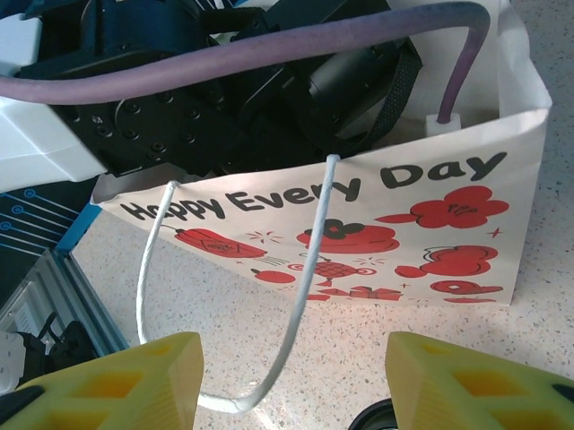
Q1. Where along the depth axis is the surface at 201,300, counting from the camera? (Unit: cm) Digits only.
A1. 47.0

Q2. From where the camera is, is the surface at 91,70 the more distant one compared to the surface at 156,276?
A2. No

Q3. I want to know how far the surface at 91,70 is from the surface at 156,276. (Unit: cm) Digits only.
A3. 44.2

